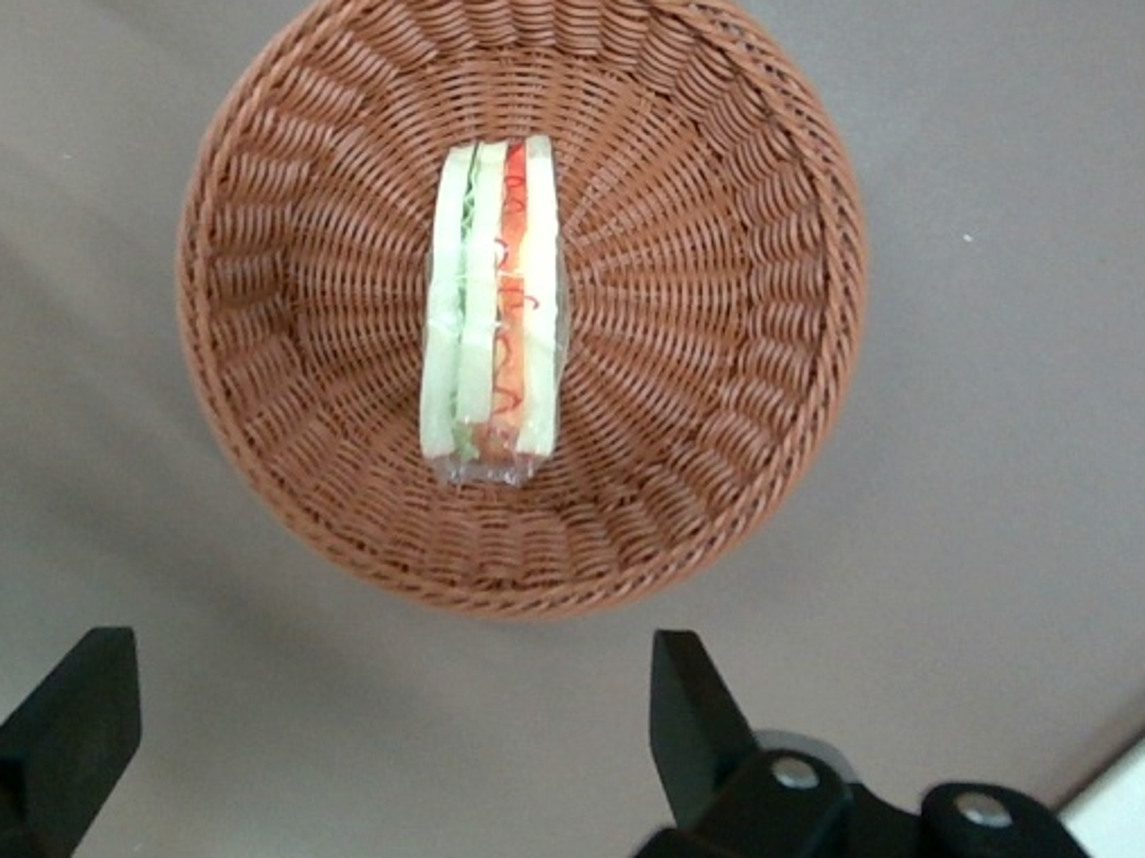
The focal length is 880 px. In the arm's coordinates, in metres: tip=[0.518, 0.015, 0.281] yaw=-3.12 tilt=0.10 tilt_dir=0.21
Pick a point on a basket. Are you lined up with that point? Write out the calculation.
Basket: at (703, 179)
Spot straight below the gripper: (470, 433)
Offset right in the picture ≈ 0.097 m
Offset up in the picture ≈ 0.089 m
Picture right, in the arm's axes = (cos(yaw), sin(yaw)) = (cos(-3.12), sin(-3.12)) = (-1.000, -0.022)
Picture up, in the arm's axes = (-sin(yaw), cos(yaw)) = (0.022, -1.000)
Move = offset right × picture right + offset up × picture up = 0.097 × (-1.000, -0.022) + 0.089 × (0.022, -1.000) = (-0.095, -0.091) m
Goal = tip + move = (0.518, 0.015) + (-0.095, -0.091) = (0.423, -0.076) m
Distance to move = √((-0.095)² + (-0.091)²) = 0.132 m
Lined up (within 0.02 m)? 0.132 ≥ 0.02, so no
